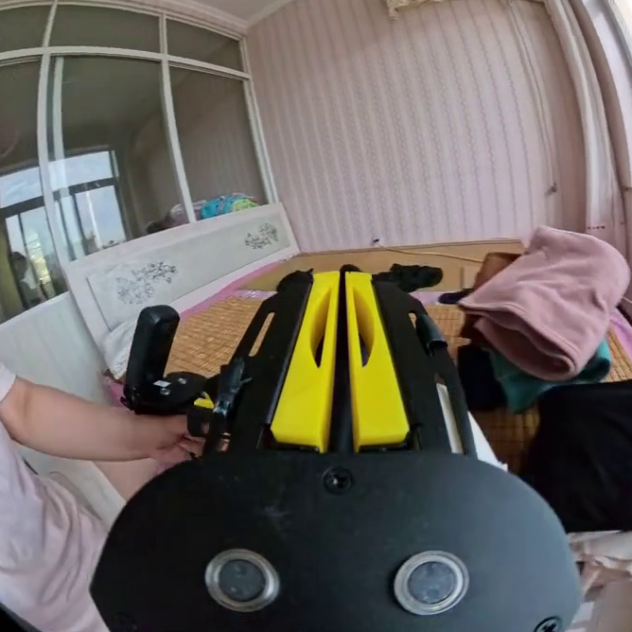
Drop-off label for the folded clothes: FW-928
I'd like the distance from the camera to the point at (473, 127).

around 1.49 meters

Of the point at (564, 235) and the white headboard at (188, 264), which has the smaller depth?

the point at (564, 235)

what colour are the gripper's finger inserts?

The finger inserts are yellow.

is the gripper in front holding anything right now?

Nothing that I can see.

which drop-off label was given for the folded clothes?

The drop-off label is FW-928.

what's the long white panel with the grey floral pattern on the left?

It's the headboard of the bed.

